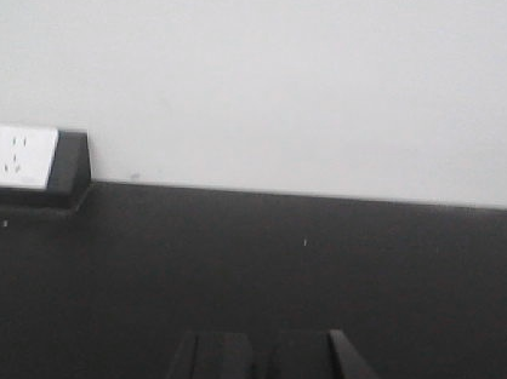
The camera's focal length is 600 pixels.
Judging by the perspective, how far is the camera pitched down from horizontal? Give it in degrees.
25

